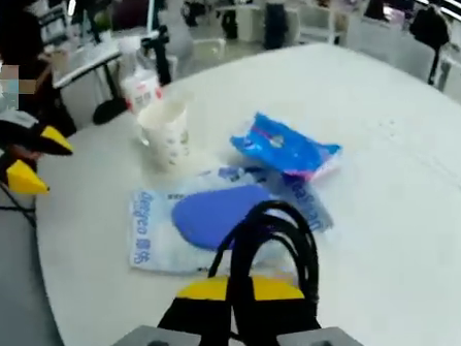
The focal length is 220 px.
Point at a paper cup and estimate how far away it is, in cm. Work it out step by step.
Pixel: (162, 117)
Opposite edges: (142, 135), (187, 132)
Span in the image = √((187 − 142)² + (135 − 132)²) = 45 px
Physical span ≈ 5.6 cm
Depth = focal length × physical span / span in the image = 220 × 5.6 / 45 = 27.4 cm
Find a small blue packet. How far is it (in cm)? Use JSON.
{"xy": [271, 143], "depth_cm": 28.2}
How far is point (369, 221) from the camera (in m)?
0.223
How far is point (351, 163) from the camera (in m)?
0.290
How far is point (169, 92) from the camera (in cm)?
49.0
